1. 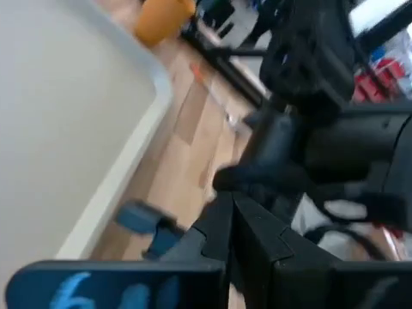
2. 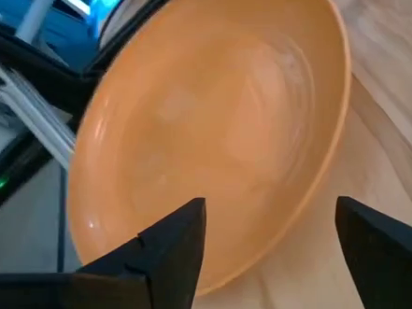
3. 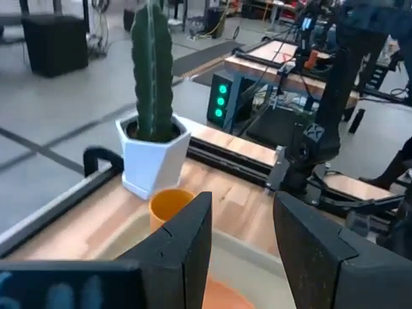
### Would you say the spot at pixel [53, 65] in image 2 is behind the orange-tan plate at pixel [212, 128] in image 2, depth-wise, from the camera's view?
Yes.

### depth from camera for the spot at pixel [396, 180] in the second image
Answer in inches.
5.5

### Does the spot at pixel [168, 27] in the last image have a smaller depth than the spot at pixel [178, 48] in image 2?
No.

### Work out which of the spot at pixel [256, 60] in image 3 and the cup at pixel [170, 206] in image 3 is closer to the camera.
cup at pixel [170, 206] in image 3

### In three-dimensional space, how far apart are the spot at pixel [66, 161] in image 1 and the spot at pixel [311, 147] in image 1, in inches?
9.5

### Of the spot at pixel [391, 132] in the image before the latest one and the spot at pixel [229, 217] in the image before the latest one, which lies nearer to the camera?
spot at pixel [391, 132] in the image before the latest one

